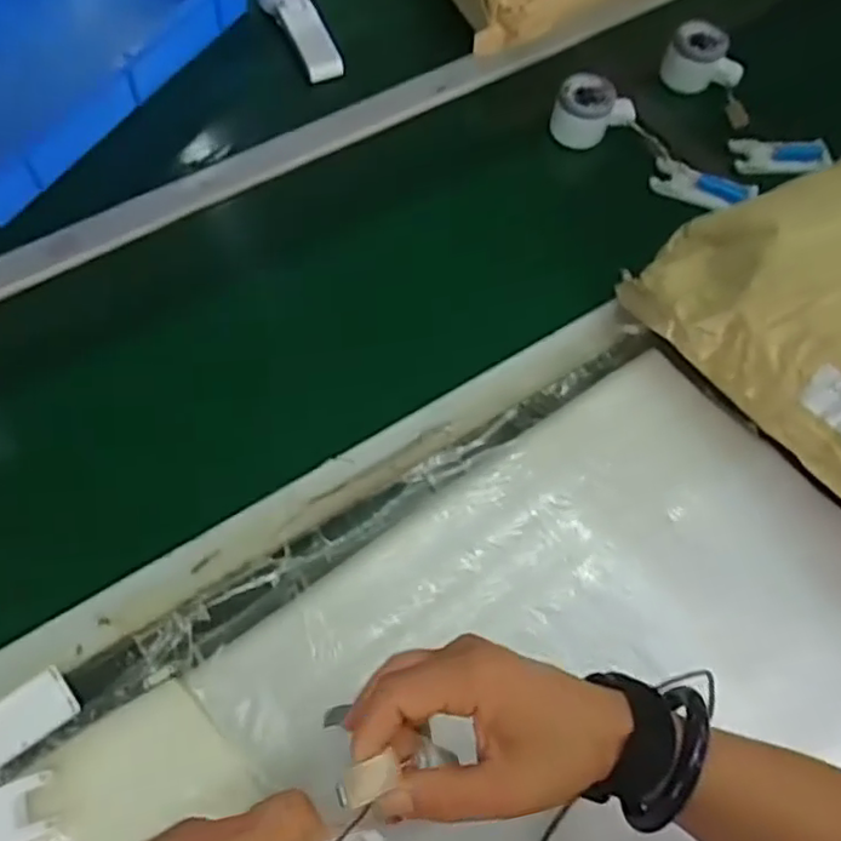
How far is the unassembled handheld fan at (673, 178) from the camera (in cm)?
73.9
